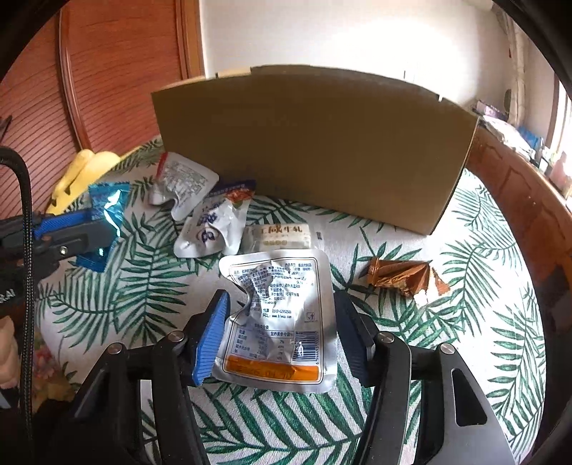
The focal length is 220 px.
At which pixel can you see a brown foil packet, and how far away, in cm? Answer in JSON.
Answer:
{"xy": [400, 275], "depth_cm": 12.8}

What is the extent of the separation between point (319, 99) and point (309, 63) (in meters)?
1.885

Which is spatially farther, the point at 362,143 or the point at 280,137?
the point at 280,137

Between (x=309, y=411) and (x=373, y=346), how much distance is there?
5.9 cm

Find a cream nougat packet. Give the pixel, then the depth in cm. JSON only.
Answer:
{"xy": [279, 236], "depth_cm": 16.1}

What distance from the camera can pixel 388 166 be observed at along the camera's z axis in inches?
5.79

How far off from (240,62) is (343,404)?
2243 mm

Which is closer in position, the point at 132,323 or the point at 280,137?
the point at 132,323

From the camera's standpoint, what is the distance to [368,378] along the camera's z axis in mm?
62

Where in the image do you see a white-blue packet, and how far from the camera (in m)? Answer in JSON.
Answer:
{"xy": [211, 229], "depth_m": 0.163}

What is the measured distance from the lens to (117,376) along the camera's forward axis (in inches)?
1.88

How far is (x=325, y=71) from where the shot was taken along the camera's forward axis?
0.277m

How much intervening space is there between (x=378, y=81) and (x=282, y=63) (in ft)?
6.393

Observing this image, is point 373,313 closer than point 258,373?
No

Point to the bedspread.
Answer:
(483,268)

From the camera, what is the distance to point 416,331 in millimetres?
116

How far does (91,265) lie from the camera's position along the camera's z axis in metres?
0.103

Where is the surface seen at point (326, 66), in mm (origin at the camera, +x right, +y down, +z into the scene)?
(385, -1421, 1396)

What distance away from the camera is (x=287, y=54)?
1.392 metres

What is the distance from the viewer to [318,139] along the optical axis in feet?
0.505

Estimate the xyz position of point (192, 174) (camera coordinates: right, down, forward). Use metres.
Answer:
(-0.090, -0.064, 0.207)
